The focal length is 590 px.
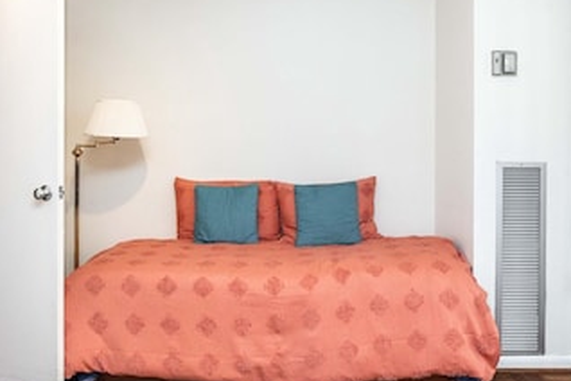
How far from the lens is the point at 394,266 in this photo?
3.01m

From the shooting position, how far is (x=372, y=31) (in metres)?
3.84

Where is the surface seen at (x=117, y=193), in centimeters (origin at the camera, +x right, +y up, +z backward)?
(-111, -1, -396)

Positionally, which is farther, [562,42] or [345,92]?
[345,92]

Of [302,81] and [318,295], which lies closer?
[318,295]

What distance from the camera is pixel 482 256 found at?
3.14 m

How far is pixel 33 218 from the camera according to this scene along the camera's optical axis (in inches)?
108

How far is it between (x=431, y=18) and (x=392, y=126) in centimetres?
76

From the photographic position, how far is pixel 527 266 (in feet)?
10.3

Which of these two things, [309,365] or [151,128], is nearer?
[309,365]

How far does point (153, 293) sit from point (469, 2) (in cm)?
222

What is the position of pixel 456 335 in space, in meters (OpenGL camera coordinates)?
(0.82, -0.68, -2.89)

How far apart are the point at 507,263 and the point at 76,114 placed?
2.83 meters

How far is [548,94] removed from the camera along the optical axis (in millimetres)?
3034

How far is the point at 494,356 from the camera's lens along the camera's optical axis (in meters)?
2.92

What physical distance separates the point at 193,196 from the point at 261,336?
1200mm

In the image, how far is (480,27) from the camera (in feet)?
9.90

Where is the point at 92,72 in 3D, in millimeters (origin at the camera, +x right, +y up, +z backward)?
(-1292, 794, -3915)

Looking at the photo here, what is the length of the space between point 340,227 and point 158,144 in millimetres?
1324

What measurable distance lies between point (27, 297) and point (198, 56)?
1.85 metres

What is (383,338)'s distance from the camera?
2.91 m
